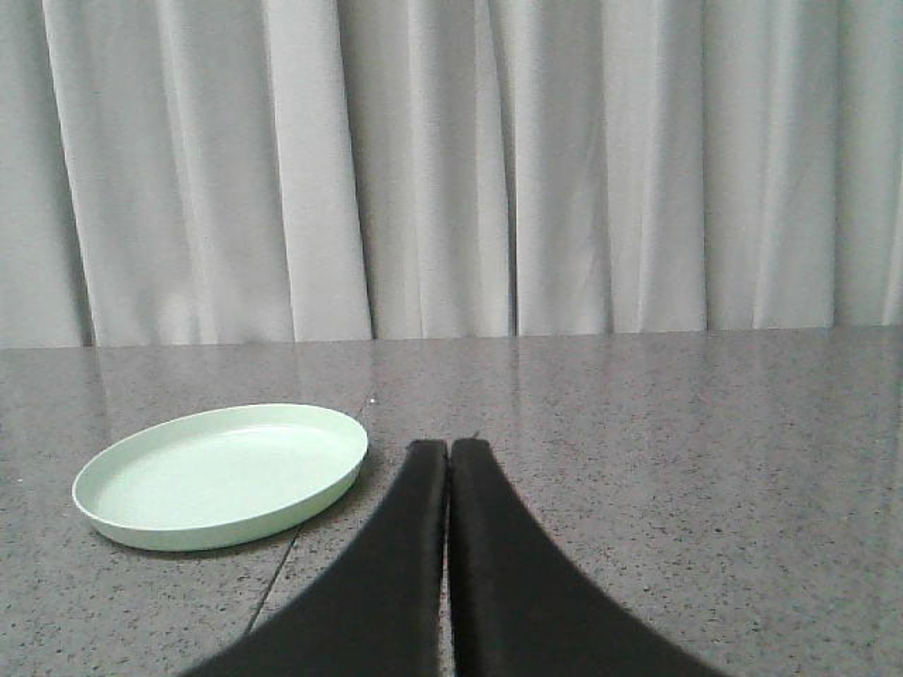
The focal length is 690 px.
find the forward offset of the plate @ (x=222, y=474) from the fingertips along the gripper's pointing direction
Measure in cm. 28.8
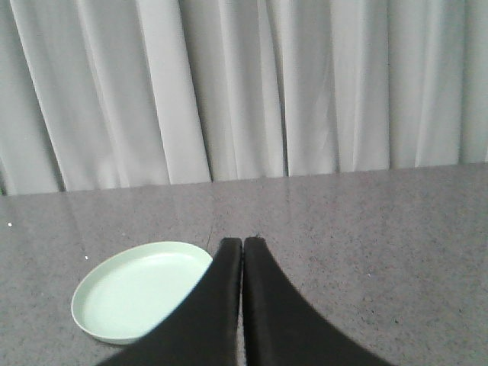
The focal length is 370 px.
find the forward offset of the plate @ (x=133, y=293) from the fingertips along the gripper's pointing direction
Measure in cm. 30.0
